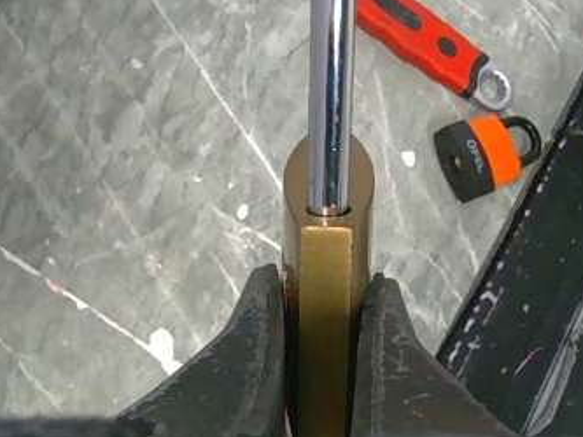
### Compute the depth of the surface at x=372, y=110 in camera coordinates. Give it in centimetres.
44.1

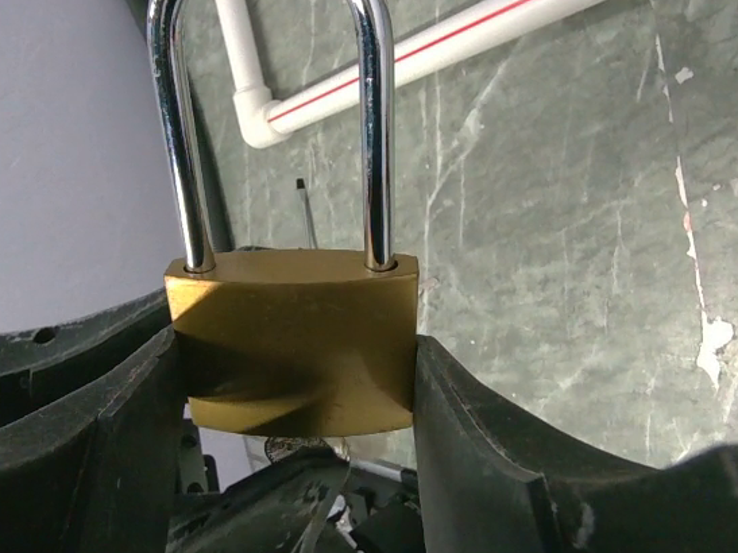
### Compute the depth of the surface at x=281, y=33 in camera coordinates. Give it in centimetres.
47.6

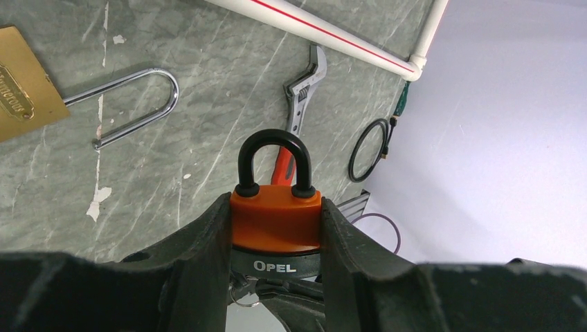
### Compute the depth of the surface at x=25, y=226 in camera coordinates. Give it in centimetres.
21.7

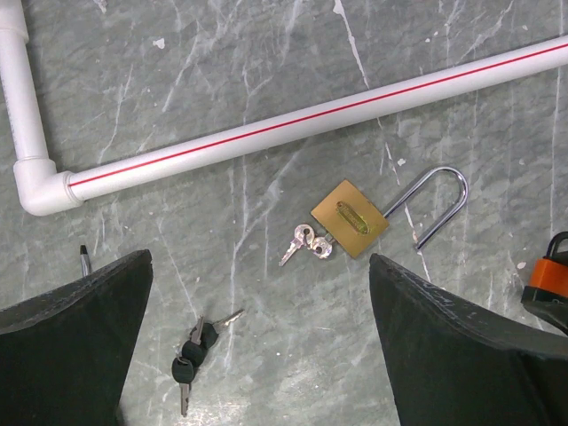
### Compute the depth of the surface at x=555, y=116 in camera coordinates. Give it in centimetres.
36.1

